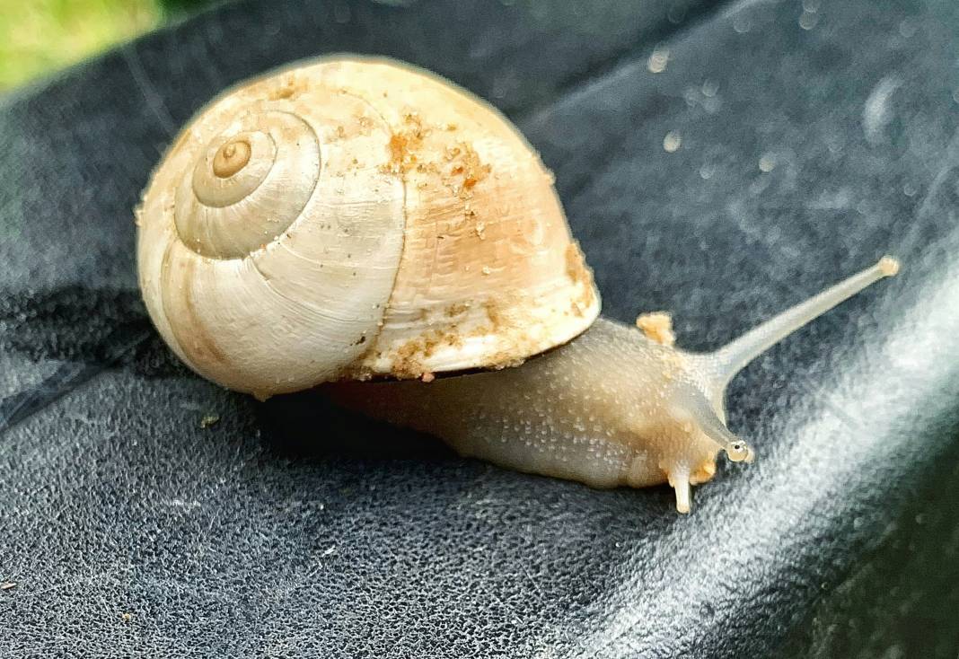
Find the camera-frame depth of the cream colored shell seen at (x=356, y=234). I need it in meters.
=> 0.046 m
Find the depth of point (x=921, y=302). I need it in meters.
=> 0.056 m
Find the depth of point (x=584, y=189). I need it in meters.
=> 0.065 m
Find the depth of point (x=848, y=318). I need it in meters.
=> 0.056 m
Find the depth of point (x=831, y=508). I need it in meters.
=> 0.051 m
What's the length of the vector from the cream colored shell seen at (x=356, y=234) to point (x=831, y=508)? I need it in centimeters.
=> 2.4 cm
